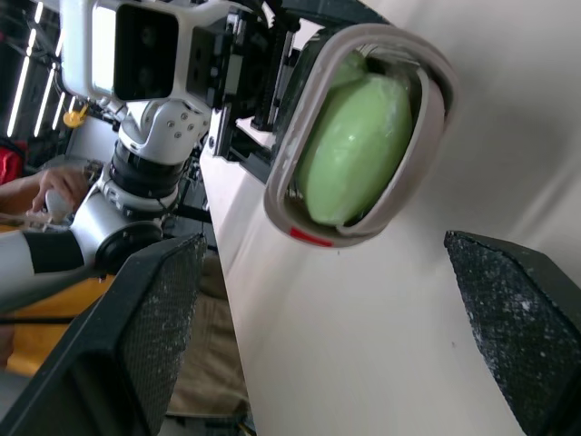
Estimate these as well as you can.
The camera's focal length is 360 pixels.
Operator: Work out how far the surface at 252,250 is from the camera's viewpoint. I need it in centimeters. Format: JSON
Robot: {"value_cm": 39.5}
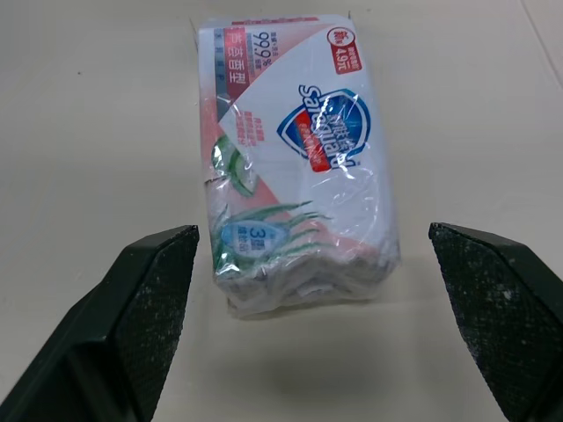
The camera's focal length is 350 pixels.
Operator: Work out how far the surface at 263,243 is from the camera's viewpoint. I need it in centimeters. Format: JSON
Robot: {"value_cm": 9.2}
